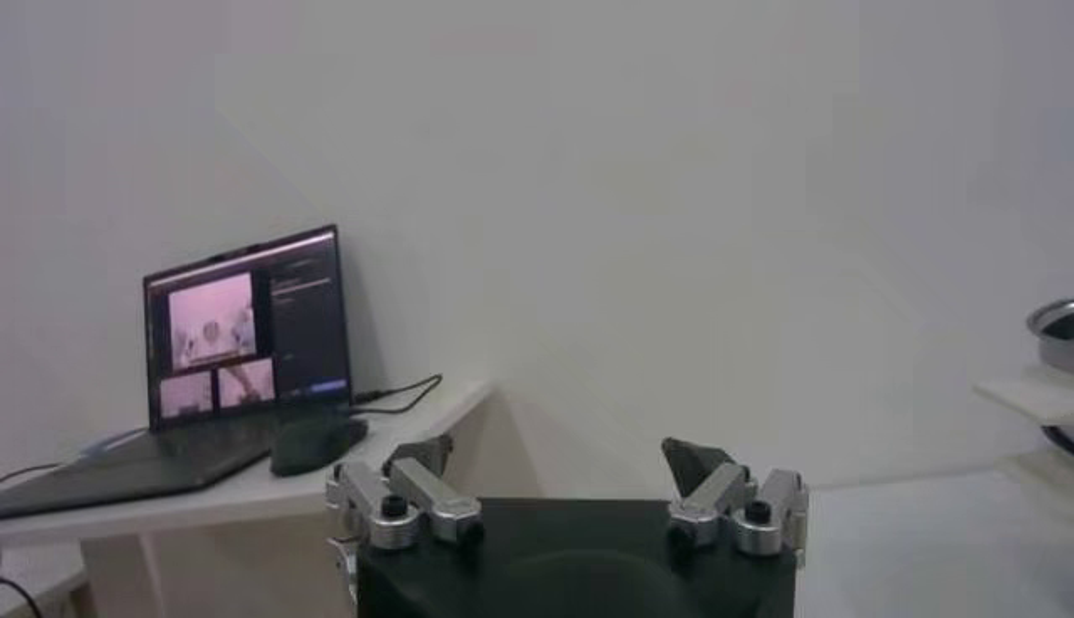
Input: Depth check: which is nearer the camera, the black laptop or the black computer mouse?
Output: the black computer mouse
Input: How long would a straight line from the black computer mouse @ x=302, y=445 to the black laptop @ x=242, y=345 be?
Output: roughly 0.366 m
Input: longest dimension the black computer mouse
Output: roughly 0.087 m
